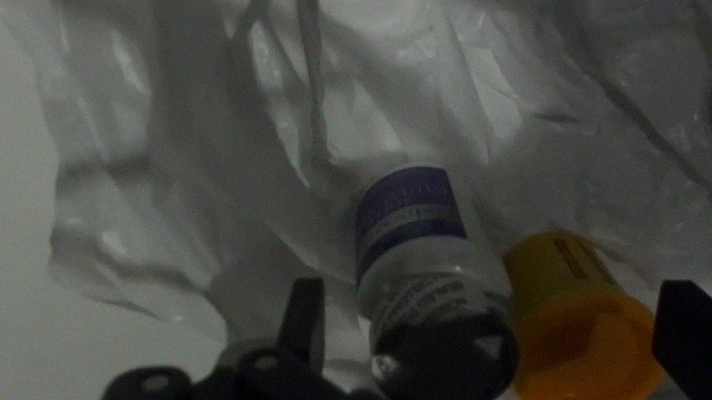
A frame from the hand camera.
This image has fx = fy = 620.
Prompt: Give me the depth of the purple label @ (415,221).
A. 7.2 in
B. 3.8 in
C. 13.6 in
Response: A. 7.2 in

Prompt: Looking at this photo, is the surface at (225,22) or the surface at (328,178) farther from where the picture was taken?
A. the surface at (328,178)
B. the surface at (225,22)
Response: A. the surface at (328,178)

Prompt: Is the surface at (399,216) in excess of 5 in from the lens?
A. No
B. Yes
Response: B. Yes

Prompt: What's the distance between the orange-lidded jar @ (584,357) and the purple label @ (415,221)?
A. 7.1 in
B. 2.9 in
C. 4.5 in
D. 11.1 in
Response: B. 2.9 in

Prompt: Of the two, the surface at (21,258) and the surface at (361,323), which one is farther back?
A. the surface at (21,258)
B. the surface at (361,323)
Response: A. the surface at (21,258)

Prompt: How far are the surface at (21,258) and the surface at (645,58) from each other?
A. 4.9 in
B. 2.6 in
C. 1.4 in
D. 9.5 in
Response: D. 9.5 in

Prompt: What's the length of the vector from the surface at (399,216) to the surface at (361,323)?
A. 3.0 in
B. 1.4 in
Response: B. 1.4 in

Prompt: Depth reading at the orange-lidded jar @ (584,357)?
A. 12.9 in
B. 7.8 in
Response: B. 7.8 in

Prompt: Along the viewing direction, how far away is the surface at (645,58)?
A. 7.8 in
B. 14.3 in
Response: A. 7.8 in

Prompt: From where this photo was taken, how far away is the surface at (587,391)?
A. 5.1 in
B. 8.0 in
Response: B. 8.0 in

